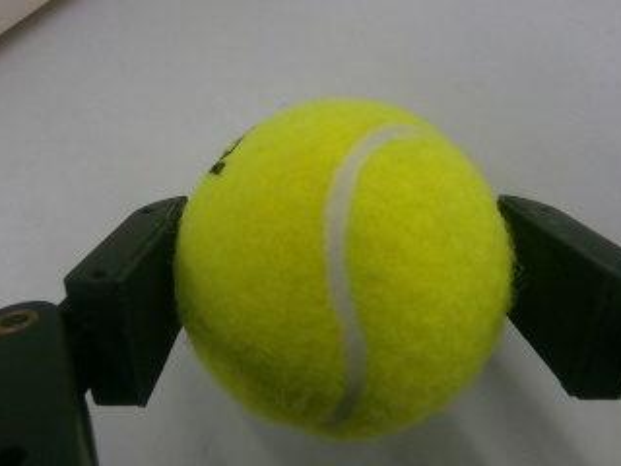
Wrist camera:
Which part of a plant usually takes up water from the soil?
The roots
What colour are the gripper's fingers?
The gripper's fingers are black.
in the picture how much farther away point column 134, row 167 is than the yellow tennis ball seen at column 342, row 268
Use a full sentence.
In this image, point column 134, row 167 is behind the yellow tennis ball seen at column 342, row 268 by roughly 8.1 cm.
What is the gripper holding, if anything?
The gripper is holding a tennis ball between its fingers.
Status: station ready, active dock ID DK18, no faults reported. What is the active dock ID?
The active dock ID is DK18.
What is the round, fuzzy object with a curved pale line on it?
It is a tennis ball.
